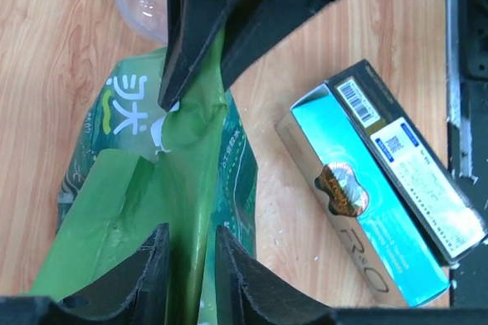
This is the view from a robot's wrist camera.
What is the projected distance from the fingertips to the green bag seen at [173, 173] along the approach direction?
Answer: About 2.2 cm
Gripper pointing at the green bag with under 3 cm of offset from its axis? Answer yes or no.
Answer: Yes
